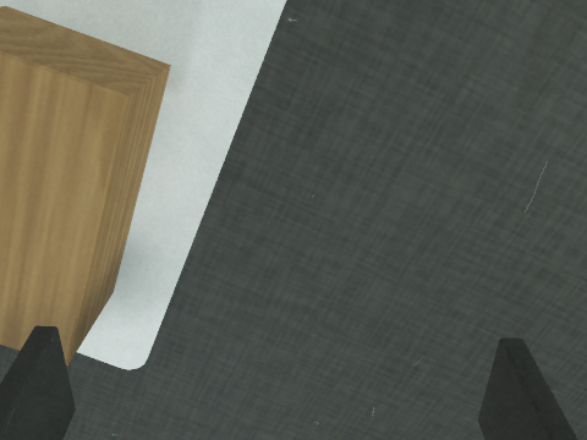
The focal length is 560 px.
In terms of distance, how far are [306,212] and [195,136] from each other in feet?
0.155

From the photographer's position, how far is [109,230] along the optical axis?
170 mm

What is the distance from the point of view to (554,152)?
18.8cm

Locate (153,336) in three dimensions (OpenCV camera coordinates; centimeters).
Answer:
(-5.6, 4.7, 22.5)

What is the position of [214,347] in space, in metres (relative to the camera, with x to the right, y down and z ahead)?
(-0.032, 0.052, 0.229)

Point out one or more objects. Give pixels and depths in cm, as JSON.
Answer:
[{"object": "block", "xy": [21, 172], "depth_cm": 14.8}]

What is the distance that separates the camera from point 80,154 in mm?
145

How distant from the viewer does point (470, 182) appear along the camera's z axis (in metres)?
0.194

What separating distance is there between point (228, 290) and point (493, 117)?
4.45 inches

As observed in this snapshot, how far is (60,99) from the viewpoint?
0.139 metres

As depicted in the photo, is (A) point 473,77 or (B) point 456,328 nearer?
(A) point 473,77

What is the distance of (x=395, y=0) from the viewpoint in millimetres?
170

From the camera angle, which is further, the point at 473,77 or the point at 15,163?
the point at 473,77

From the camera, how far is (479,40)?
0.571ft

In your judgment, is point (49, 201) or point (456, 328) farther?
point (456, 328)

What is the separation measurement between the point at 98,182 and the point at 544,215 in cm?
14.7

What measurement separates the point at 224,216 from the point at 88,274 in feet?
0.186

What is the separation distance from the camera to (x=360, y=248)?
206 millimetres
